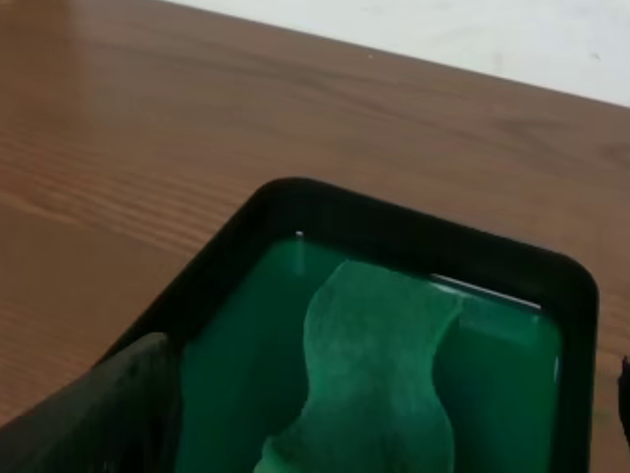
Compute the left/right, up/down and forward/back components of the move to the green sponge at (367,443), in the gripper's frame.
left by 0.013m; down by 0.131m; forward by 0.091m
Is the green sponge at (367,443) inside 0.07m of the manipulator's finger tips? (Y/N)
N
